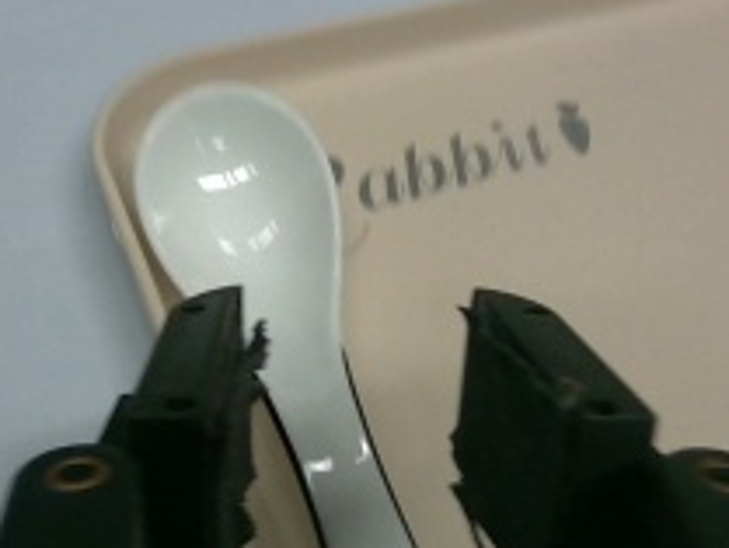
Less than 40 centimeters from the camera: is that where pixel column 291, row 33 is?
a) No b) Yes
b
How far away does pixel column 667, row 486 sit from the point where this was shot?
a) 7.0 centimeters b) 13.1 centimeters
a
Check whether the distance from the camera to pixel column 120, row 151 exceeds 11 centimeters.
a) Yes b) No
a
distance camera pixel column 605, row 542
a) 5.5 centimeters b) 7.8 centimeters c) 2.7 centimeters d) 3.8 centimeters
b
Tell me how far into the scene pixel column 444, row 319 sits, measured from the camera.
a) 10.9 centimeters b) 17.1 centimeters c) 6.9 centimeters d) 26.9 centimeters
b
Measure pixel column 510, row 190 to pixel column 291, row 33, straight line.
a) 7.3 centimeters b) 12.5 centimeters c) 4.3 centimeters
a
